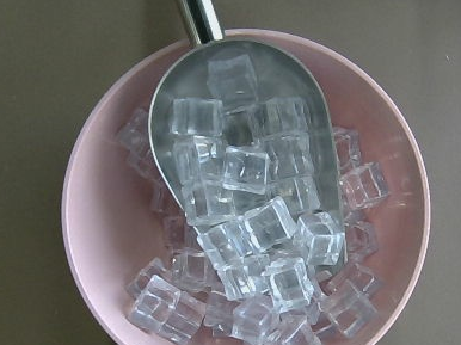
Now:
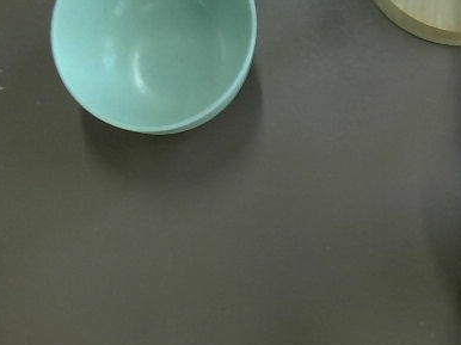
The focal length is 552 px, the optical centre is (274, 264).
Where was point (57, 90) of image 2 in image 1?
out of view
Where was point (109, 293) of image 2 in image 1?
out of view
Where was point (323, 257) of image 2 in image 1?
out of view
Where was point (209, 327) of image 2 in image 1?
out of view
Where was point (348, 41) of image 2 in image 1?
out of view
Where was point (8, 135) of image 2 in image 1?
out of view
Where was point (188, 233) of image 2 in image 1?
out of view
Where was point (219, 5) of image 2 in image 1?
out of view
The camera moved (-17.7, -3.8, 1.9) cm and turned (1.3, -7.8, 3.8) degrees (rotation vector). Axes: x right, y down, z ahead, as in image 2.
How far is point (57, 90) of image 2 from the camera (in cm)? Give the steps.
Same point in image 1: out of view, so can't triangulate
Estimated depth ≈ 41.9 cm
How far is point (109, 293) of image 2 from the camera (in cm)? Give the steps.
Same point in image 1: out of view, so can't triangulate
Estimated depth ≈ 40.9 cm
